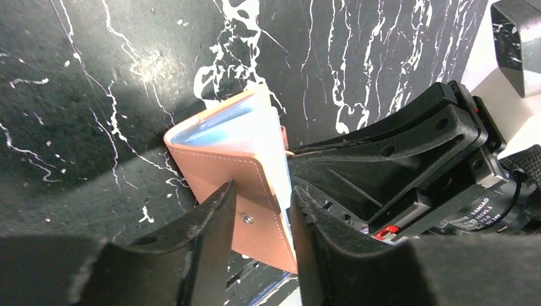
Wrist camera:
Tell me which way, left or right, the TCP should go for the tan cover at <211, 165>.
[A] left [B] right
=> A
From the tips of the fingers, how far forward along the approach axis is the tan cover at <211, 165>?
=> 1.5 cm.
